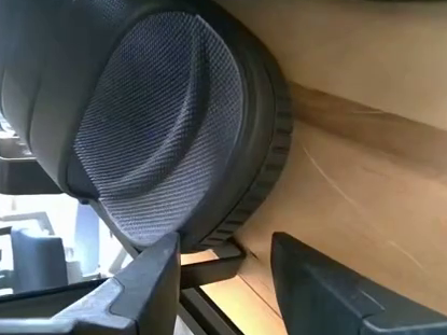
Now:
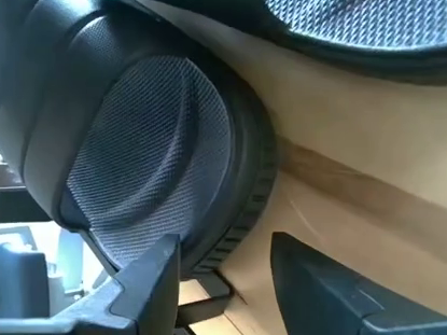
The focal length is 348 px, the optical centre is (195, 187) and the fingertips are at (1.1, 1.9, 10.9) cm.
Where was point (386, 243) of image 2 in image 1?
[410, 186]
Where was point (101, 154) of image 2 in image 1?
[107, 120]
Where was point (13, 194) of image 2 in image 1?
[23, 165]
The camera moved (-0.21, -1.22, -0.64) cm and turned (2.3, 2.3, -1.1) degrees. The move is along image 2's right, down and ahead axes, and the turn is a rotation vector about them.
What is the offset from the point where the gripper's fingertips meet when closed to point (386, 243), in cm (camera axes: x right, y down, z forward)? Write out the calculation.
Same point in image 1: (410, 186)
Lens distortion: small
Without the rotation = (410, 186) rotated by (-2.3, -2.3, 1.1) degrees = (391, 204)
Shift in y = 204 − 243 = -39 px
Pixels from centre = 204 − 187 = 17 px
Depth = (focal length × move down − pixels from centre × move ahead) ÷ shift = (348 × (-1.22) − 17 × (-0.64)) ÷ (-39) = (-424.56 − (-10.88)) ÷ (-39) = -413.68 ÷ (-39) = 10.6 cm
Right of the camera = (x − centre x) × depth ÷ focal length = (386 − 195) × 10.6 ÷ 348 = 5.8 cm
Down from the camera = (y − centre y) × depth ÷ focal length = (243 − 187) × 10.6 ÷ 348 = 1.7 cm
From the fingertips = (right, down, depth) − fingertips = (5.8, 1.7, 10.6) − (1.1, 1.9, 10.9) = (4.7, -0.2, -0.3) cm
Between the fingers? maybe
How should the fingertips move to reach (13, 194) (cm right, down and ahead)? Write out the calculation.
Same point in image 1: (23, 165)
Lens distortion: small
Without the rotation = (23, 165) rotated by (-2.3, -2.3, 1.1) degrees = (6, 175)
Shift in y = 175 − 194 = -19 px
Pixels from centre = 175 − 187 = -12 px
Depth = (focal length × move down − pixels from centre × move ahead) ÷ shift = (348 × (-1.22) − (-12) × (-0.64)) ÷ (-19) = (-424.56 − 7.68) ÷ (-19) = -432.24 ÷ (-19) = 22.7 cm
Right of the camera = (x − centre x) × depth ÷ focal length = (13 − 195) × 22.7 ÷ 348 = -11.9 cm
Down from the camera = (y − centre y) × depth ÷ focal length = (194 − 187) × 22.7 ÷ 348 = 0.5 cm
From the fingertips = (right, down, depth) − fingertips = (-11.9, 0.5, 22.7) − (1.1, 1.9, 10.9) = (-13.0, -1.4, 11.8) cm
Between the fingers? no
